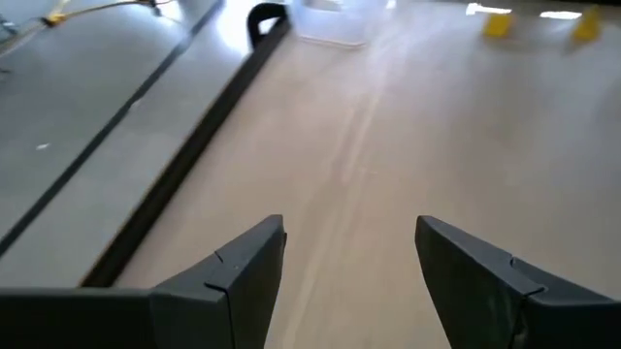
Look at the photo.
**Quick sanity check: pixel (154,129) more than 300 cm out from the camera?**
No

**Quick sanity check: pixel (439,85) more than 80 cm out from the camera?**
No

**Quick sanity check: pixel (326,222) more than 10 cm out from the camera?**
Yes

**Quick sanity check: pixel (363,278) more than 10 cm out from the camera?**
Yes

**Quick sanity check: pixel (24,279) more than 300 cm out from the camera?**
No

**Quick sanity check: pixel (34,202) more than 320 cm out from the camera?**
No

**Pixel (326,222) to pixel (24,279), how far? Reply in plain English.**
From pixel (326,222) to pixel (24,279) it is 151.2 cm.

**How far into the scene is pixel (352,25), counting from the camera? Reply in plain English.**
Pixel (352,25) appears at a camera distance of 44.4 cm.

